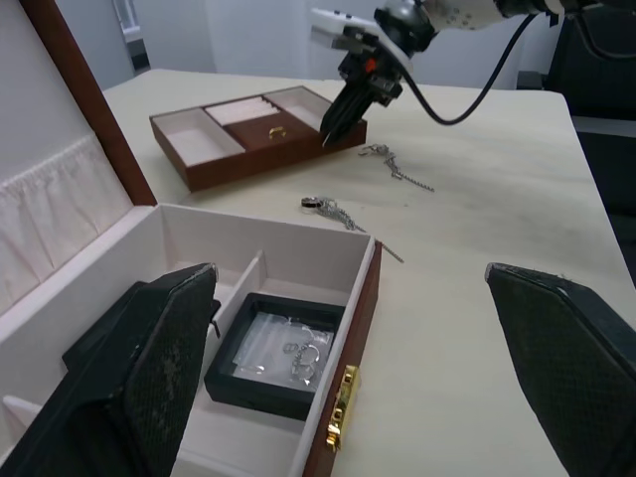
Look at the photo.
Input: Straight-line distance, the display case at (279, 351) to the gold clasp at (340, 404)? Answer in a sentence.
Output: It comes to 7.7 cm.
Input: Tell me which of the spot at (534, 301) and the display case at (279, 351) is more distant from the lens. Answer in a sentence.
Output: I'd go with the display case at (279, 351).
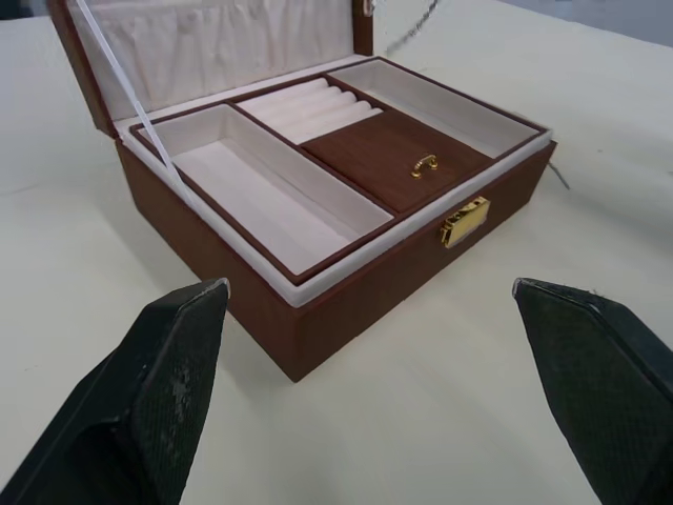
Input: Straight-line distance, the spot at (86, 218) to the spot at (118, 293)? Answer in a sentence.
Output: It comes to 7.7 cm.
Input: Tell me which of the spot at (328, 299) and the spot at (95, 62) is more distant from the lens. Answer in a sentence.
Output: I'd go with the spot at (95, 62).
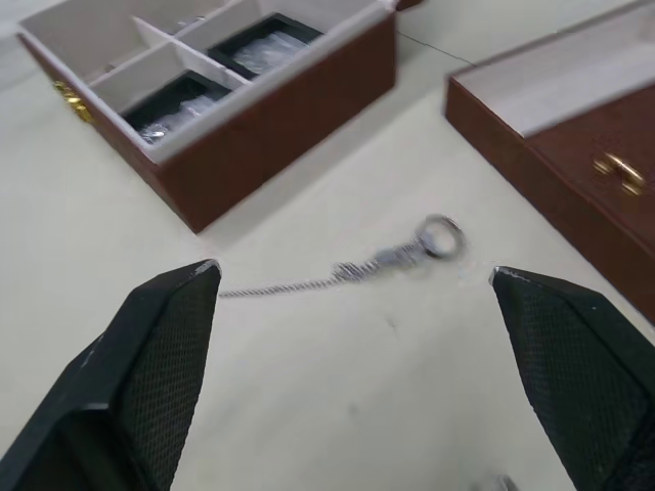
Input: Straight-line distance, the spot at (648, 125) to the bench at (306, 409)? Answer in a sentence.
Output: It comes to 20.4 cm.
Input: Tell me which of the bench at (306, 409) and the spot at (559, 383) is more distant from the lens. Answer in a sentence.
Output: I'd go with the bench at (306, 409).
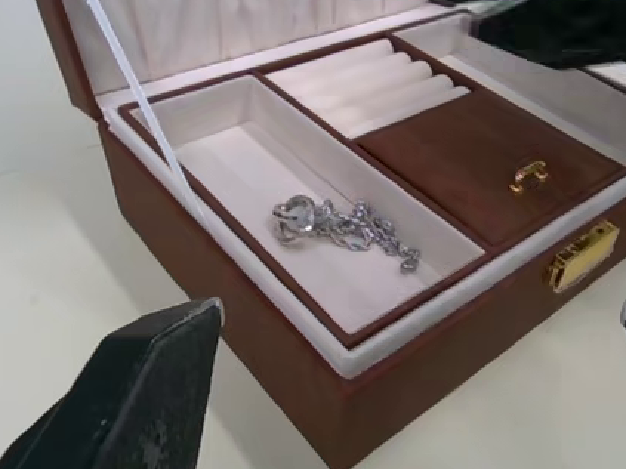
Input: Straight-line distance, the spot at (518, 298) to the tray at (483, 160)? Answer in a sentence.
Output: It comes to 5.8 cm.
